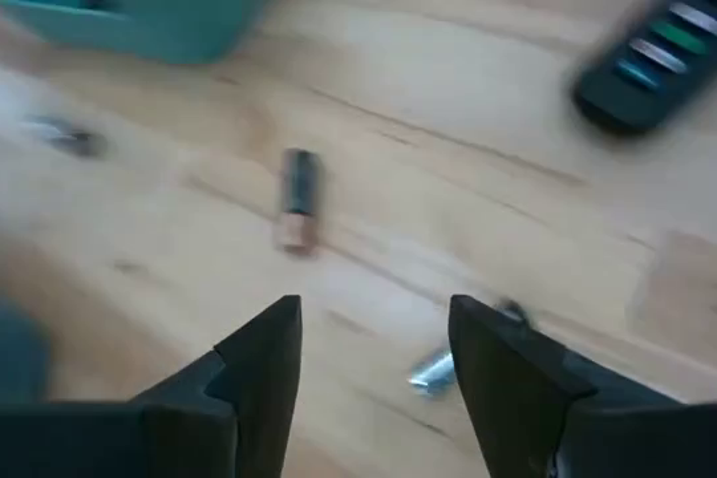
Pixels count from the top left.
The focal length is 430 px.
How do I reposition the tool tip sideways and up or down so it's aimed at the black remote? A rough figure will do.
right 0.11m / up 0.06m
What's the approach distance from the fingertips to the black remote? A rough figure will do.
0.08m
